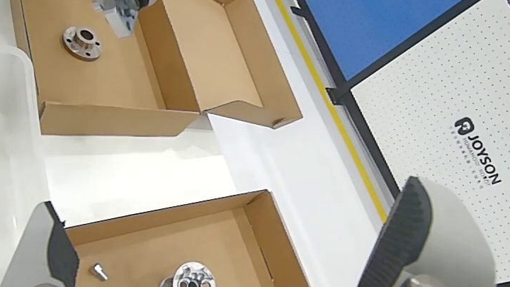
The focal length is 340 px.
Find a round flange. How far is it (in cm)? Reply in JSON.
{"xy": [80, 41], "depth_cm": 47.0}
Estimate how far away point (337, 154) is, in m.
2.049
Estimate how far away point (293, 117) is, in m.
0.652
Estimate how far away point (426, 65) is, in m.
1.860
